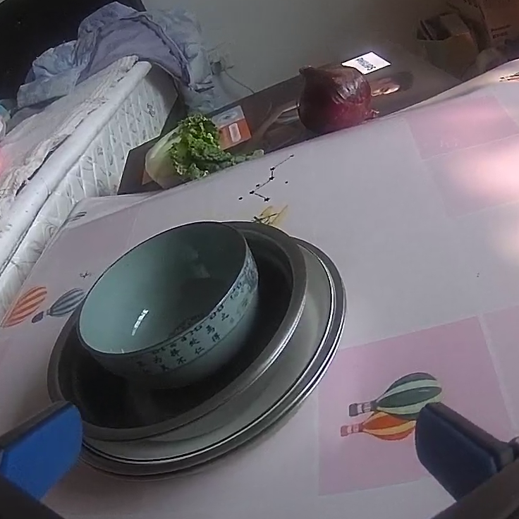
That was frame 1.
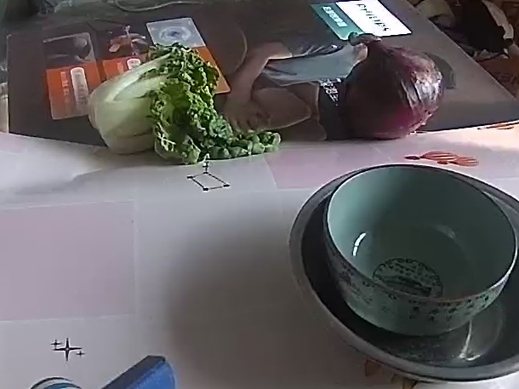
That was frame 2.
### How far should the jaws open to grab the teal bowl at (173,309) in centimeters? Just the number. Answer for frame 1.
11.1

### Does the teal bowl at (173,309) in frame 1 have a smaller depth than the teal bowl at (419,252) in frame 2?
yes

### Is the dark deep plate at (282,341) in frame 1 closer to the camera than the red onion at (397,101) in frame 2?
yes

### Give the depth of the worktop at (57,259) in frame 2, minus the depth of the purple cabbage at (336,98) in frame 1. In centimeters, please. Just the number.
-23.8

